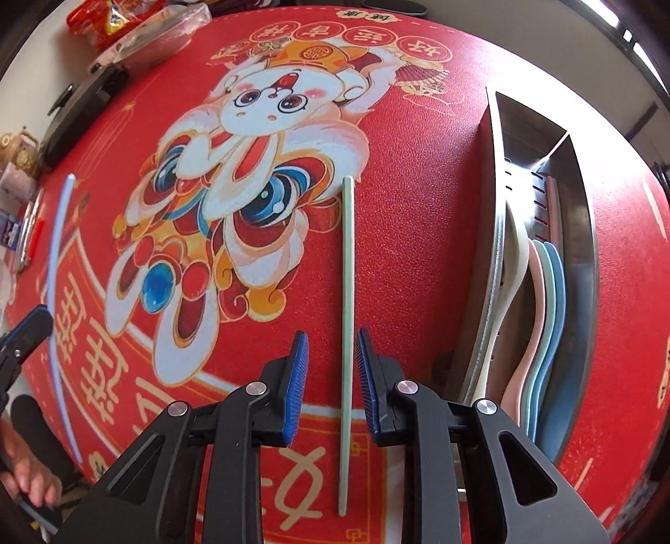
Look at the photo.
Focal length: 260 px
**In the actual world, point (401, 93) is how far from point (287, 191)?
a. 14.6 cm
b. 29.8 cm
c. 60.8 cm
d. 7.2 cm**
a

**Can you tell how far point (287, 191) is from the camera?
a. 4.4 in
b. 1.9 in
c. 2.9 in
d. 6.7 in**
d

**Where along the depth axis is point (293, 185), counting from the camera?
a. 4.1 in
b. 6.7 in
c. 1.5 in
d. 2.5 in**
b

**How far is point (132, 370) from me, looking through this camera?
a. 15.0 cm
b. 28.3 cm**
a

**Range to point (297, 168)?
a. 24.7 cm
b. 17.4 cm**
b

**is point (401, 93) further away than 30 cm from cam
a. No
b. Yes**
a

